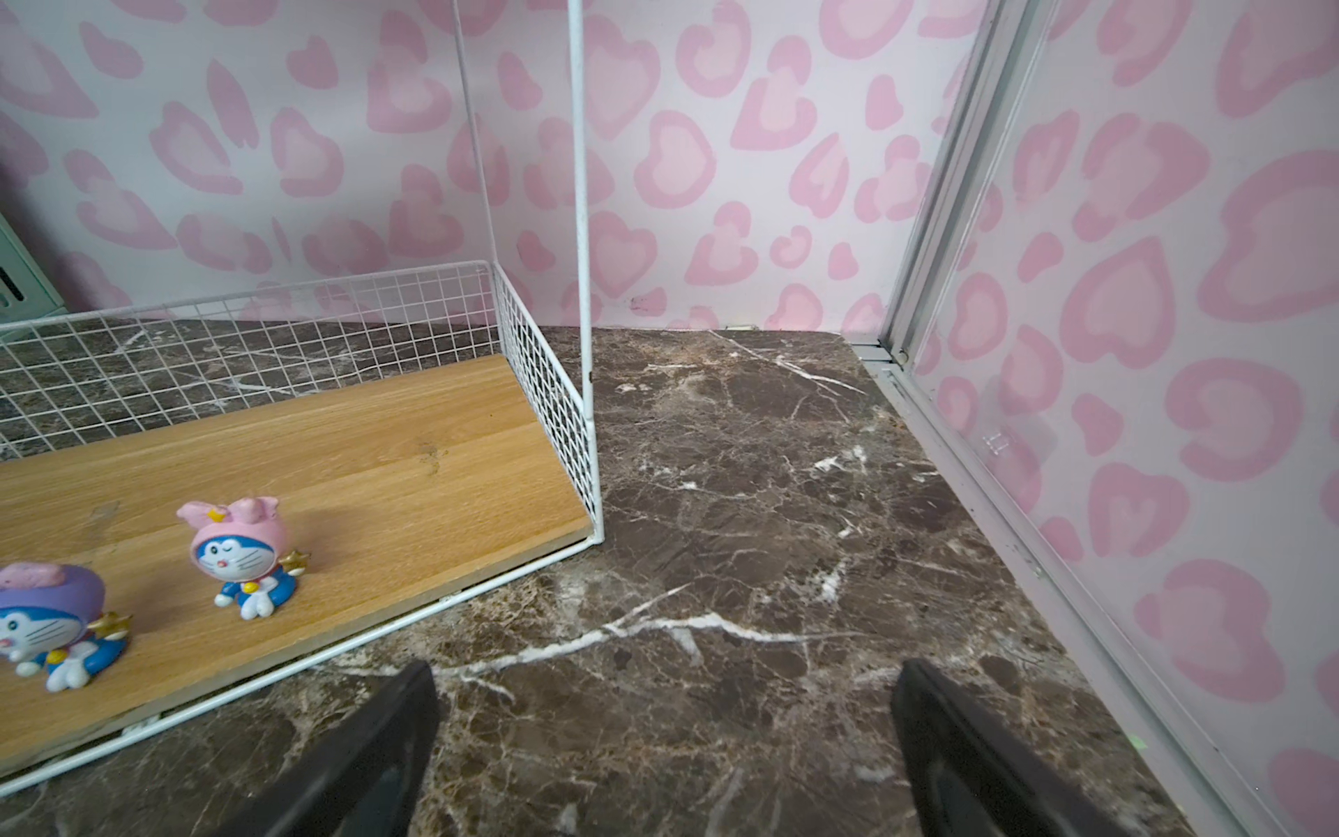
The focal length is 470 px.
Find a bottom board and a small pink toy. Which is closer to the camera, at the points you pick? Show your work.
Bottom board: at (411, 469), depth ~ 27.4 cm
Small pink toy: at (239, 545), depth ~ 18.3 cm
Depths: 18.3 < 27.4
Answer: small pink toy
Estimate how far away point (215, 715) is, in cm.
18.4
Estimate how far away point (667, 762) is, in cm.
17.9
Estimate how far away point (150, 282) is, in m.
0.440
